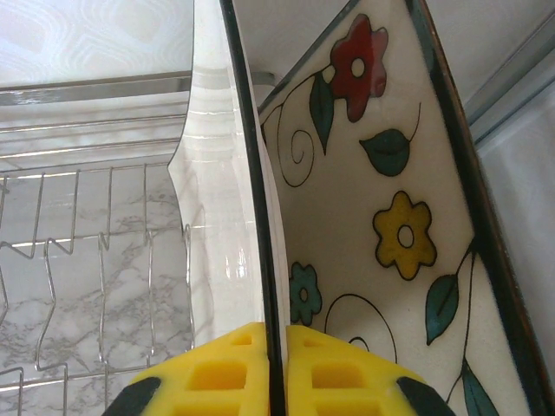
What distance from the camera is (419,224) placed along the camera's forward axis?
12.5cm

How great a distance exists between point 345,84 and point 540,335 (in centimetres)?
30.8

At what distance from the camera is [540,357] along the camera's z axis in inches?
3.50

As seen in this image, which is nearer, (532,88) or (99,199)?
(532,88)

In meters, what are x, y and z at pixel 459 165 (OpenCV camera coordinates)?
(0.058, -0.015, 0.108)

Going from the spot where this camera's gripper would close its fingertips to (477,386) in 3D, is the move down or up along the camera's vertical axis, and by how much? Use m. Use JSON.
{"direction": "down", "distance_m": 0.018}

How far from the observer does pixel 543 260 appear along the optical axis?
0.985 ft

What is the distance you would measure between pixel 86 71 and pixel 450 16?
243mm

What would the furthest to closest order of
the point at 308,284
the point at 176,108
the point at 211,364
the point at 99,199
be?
1. the point at 99,199
2. the point at 176,108
3. the point at 308,284
4. the point at 211,364

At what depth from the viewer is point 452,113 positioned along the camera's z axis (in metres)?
0.111

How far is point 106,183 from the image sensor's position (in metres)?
0.326

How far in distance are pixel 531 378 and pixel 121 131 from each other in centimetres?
30.2

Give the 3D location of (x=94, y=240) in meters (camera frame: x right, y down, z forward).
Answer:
(-0.167, 0.027, 0.311)

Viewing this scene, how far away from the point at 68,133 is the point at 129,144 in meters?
0.050

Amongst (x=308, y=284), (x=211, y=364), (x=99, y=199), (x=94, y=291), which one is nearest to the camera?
(x=211, y=364)

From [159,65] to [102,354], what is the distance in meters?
0.233

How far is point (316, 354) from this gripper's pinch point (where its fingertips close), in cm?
2.2

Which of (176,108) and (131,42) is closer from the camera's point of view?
(131,42)

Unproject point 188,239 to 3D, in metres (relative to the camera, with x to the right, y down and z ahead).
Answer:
(-0.078, 0.025, 0.300)

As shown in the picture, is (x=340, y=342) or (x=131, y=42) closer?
(x=340, y=342)

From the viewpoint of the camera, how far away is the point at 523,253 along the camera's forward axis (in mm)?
320

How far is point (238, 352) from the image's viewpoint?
0.074 meters

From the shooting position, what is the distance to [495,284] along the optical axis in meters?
0.098

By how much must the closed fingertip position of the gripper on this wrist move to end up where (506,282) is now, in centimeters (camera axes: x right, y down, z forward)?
(6.4, -1.6, 0.2)

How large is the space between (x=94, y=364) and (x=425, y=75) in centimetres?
31.3

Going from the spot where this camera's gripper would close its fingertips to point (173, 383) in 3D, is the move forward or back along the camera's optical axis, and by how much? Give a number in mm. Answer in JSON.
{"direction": "back", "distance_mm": 31}

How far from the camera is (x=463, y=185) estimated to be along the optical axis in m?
0.107
